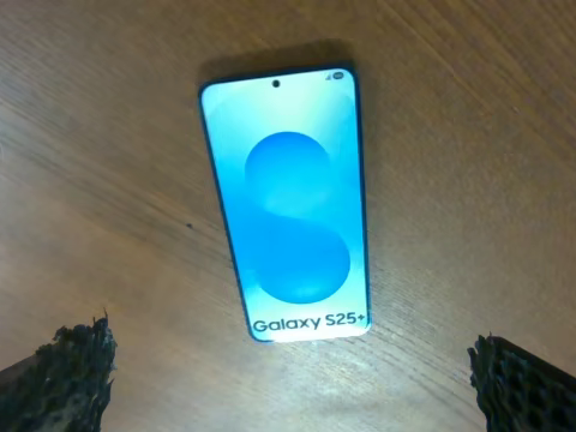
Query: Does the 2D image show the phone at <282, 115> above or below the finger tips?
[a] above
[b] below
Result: [a] above
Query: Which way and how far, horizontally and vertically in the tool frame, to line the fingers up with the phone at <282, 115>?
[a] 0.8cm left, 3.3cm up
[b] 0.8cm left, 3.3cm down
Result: [a] 0.8cm left, 3.3cm up
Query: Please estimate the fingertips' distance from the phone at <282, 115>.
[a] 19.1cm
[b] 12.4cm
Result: [b] 12.4cm
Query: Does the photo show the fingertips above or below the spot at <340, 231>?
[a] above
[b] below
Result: [b] below
